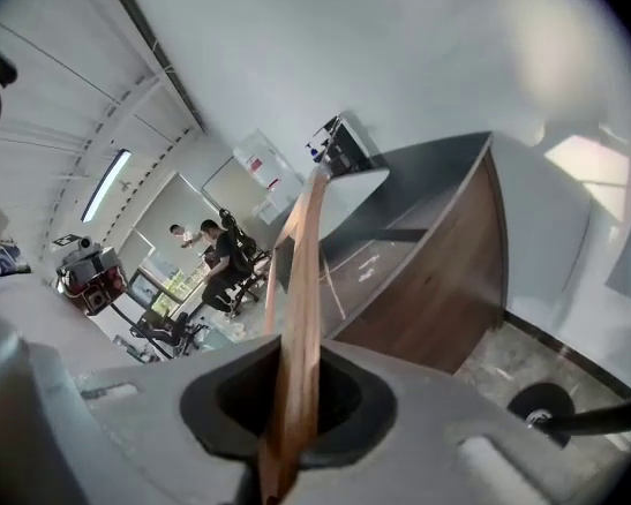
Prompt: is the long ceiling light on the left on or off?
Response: it's on

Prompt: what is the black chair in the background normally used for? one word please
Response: sitting

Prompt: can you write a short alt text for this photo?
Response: a tilted wide-angle view of a workspace with a wood-sided desk and people in the background.

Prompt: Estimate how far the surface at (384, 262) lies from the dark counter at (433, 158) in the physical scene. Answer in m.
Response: Roughly 0.26 meters in a straight line.

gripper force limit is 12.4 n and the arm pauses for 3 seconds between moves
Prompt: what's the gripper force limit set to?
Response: the gripper force limit is 12.4 n.

